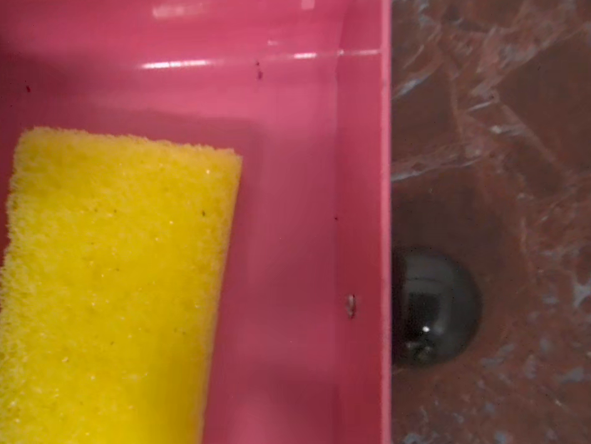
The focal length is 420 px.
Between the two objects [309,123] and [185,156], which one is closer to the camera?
[185,156]

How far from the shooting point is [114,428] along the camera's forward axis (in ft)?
0.356

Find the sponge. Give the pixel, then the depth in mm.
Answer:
(113,345), 112 mm

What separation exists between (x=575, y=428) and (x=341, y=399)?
6.8cm

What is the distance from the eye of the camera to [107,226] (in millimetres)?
117

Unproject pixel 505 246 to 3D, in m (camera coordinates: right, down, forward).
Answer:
(0.061, 0.008, 0.154)

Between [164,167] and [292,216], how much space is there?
4.5 centimetres

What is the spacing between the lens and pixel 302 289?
142mm

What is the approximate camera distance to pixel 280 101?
0.149m

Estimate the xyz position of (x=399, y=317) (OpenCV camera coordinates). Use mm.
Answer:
(25, 23, 116)

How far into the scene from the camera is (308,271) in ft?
0.468

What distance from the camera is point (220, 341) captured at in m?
0.136

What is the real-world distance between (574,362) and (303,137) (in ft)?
0.333

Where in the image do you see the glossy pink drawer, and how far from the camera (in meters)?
(301, 163), 0.147 meters

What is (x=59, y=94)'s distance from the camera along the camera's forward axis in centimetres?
14.0

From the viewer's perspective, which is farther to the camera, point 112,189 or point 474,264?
point 474,264

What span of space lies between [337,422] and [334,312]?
0.032 m

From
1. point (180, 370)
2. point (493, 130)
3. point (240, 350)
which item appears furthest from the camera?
point (493, 130)

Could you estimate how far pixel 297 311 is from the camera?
0.140 m
